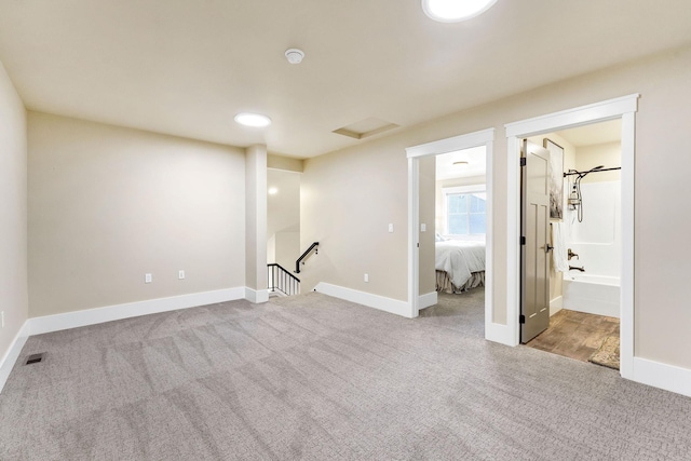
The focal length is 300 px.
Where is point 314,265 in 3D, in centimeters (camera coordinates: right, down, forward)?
(-56, 63, 553)

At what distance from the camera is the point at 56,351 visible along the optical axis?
2.86 meters

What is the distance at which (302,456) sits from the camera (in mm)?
1576

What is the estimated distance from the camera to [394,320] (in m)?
3.82

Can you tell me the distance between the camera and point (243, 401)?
207 centimetres

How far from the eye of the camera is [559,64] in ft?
7.63

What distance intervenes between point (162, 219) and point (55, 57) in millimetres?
2227

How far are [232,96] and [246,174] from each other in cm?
211

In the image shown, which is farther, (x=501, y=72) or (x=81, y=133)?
(x=81, y=133)

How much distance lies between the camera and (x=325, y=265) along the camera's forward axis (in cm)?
529

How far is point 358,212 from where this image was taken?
15.3ft

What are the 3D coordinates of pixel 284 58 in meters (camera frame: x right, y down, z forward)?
(-0.45, -1.26, 2.23)

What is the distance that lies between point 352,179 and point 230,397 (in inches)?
134

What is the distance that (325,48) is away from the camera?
2.09 metres

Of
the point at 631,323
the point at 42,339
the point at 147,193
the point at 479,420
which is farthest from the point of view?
the point at 147,193

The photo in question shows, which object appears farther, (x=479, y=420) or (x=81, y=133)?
(x=81, y=133)

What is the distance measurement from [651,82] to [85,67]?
424 centimetres

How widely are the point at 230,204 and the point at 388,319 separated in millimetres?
2935

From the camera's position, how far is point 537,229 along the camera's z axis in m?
3.24

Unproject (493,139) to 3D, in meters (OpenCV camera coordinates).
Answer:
(1.49, -0.91, 3.06)

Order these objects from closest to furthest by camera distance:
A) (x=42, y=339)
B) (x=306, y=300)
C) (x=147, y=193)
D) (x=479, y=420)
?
(x=479, y=420) → (x=42, y=339) → (x=147, y=193) → (x=306, y=300)

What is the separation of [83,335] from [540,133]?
5029mm
